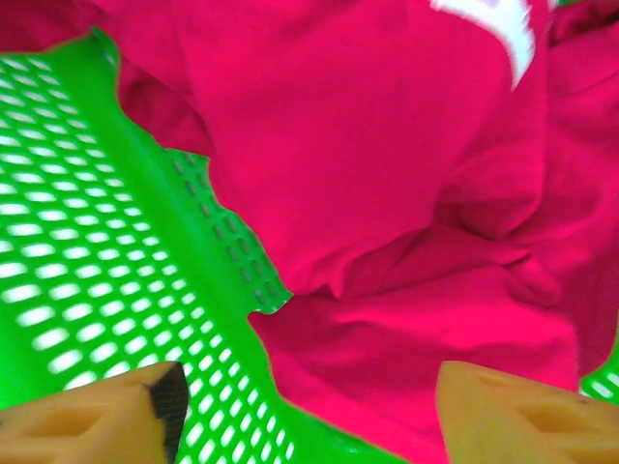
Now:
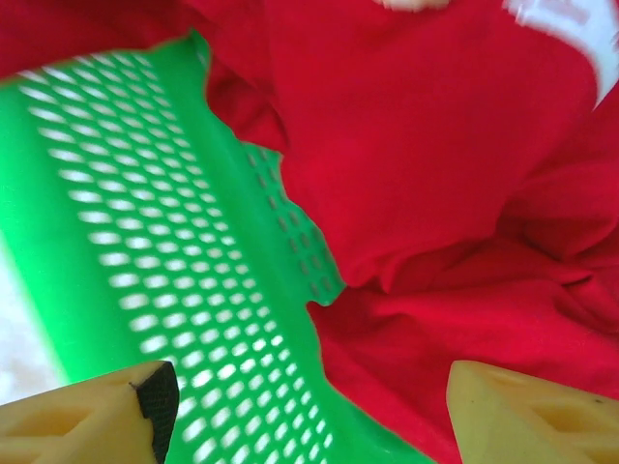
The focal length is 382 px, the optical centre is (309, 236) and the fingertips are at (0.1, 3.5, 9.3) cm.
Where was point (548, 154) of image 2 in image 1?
[474, 139]
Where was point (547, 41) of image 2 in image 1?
[463, 24]
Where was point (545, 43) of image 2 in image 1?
[460, 28]
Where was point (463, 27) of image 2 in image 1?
[382, 13]
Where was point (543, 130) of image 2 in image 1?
[466, 115]
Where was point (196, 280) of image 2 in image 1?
[116, 286]
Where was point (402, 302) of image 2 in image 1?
[355, 305]
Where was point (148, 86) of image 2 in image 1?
[49, 93]
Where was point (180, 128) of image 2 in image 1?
[92, 137]
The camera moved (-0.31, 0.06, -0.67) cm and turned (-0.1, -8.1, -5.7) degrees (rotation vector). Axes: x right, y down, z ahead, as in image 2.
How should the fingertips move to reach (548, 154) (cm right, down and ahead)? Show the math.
Same point in image 1: (474, 139)
Lens distortion: small
Without the rotation = (474, 139) rotated by (0.1, 8.1, 5.7) degrees = (553, 152)
Parallax in x = 553 − 548 = 5 px, too small to triangulate
Depth ≈ 9.8 cm
Right of the camera = (x − centre x) × depth / focal length = (548 − 309) × 9.8 / 382 = 6.1 cm
Down from the camera = (y − centre y) × depth / focal length = (154 − 236) × 9.8 / 382 = -2.1 cm
From the fingertips = (right, down, depth) − fingertips = (6.1, -2.1, 9.8) − (0.1, 3.5, 9.3) = (6.0, -5.6, 0.5) cm
Between the fingers? no
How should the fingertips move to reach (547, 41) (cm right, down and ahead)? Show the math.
Same point in image 1: (463, 24)
Lens distortion: small
Without the rotation = (463, 24) rotated by (0.1, 8.1, 5.7) degrees = (553, 27)
Parallax in y = 27 − 41 = -14 px
Pixels from centre = 27 − 236 = -209 px
Depth = (focal length × move down − pixels from centre × move ahead) / parallax = (382 × 0.06 − (-209) × (-0.67)) / (-14) = (22.92 − 140.03) / (-14) = -117.11 / (-14) = 8.4 cm
Right of the camera = (x − centre x) × depth / focal length = (547 − 309) × 8.4 / 382 = 5.2 cm
Down from the camera = (y − centre y) × depth / focal length = (41 − 236) × 8.4 / 382 = -4.3 cm
From the fingertips = (right, down, depth) − fingertips = (5.2, -4.3, 8.4) − (0.1, 3.5, 9.3) = (5.1, -7.8, -0.9) cm
Between the fingers? no
